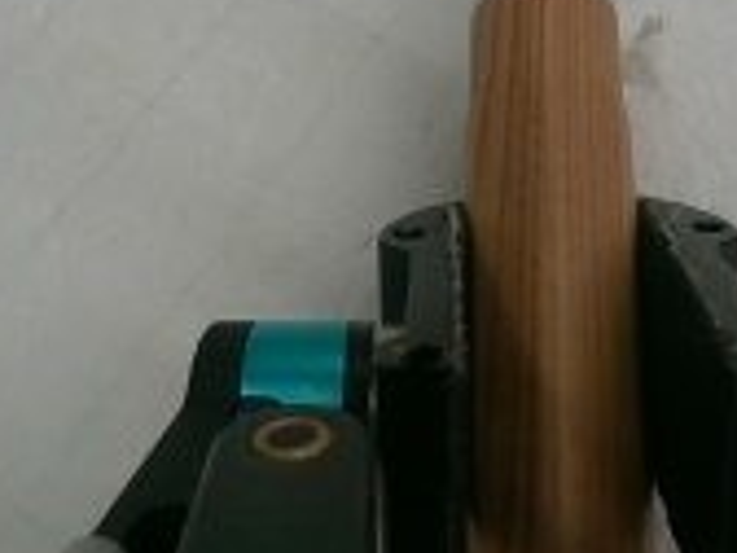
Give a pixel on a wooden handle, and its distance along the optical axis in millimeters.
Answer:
[554, 269], 84 millimeters

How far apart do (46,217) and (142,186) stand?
12 mm

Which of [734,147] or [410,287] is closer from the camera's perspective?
[410,287]

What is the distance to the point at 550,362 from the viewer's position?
8.1cm

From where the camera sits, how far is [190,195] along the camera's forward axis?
0.118 meters

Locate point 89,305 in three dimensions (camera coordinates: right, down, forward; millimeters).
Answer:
(-32, 3, 114)

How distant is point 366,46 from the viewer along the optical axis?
4.81 inches

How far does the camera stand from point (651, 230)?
3.35 inches

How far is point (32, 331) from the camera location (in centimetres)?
11.4

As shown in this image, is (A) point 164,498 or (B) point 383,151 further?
(B) point 383,151

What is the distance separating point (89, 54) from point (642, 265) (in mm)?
78

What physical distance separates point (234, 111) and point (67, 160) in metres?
0.021

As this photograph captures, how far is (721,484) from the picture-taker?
69mm

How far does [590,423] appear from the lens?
7.9 centimetres

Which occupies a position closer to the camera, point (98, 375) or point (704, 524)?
point (704, 524)

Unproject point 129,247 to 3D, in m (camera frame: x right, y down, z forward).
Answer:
(-0.028, -0.003, 0.116)

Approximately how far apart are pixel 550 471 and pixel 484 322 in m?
0.015

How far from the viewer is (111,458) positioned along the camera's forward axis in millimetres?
108
